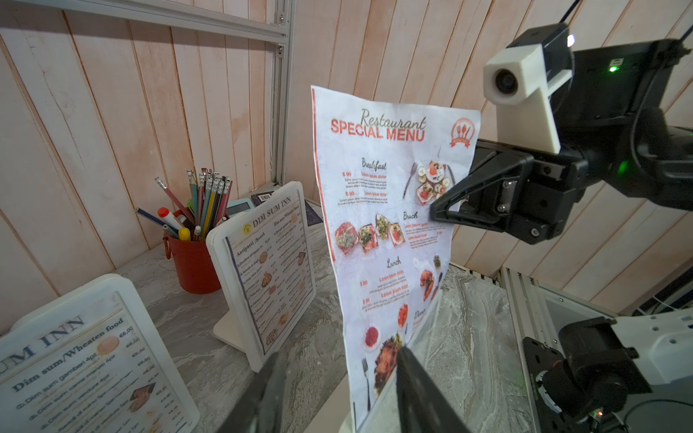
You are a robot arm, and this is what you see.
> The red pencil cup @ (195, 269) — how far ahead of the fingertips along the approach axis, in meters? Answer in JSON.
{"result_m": 0.255}
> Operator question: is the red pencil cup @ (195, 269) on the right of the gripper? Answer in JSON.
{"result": false}
